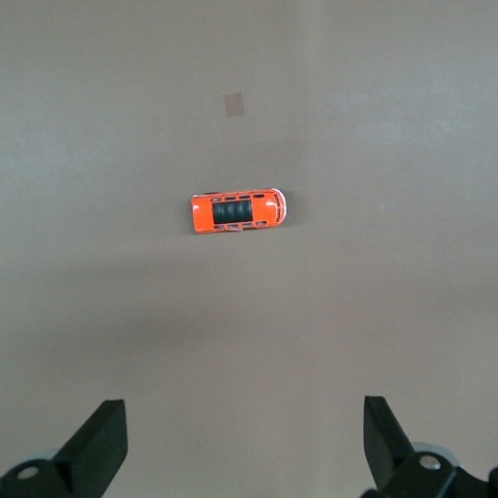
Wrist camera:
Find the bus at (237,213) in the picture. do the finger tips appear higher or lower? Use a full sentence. The finger tips are lower in the picture.
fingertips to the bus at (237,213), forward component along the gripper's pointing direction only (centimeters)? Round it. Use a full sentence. Along the gripper's pointing direction, the bus at (237,213) lies ahead of the fingertips by 35 cm.
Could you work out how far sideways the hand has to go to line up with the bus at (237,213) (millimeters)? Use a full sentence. The left/right displacement of the bus at (237,213) relative to the tool tip is 36 mm left.
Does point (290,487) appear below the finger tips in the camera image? Yes.
